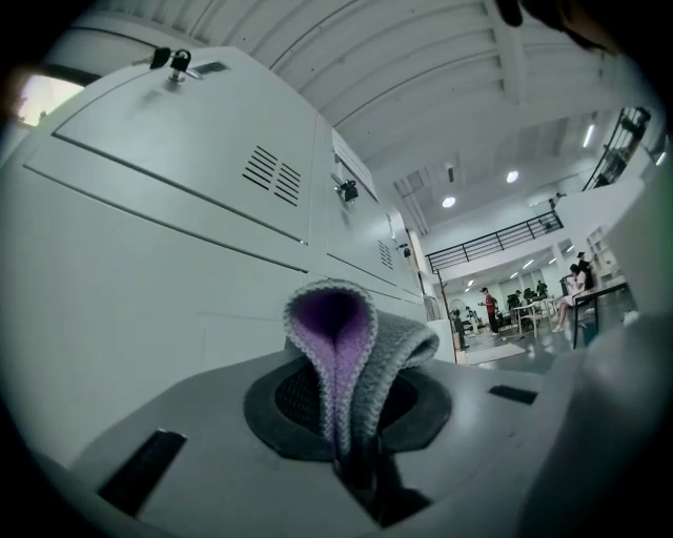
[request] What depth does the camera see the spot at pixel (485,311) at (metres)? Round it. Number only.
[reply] 4.66
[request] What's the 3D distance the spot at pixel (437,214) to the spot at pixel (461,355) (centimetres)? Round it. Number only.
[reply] 510
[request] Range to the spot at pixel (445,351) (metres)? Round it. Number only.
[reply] 0.65
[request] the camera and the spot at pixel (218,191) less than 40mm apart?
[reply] No.
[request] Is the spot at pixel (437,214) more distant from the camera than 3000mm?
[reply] Yes.
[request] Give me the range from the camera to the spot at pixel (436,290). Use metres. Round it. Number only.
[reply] 5.84
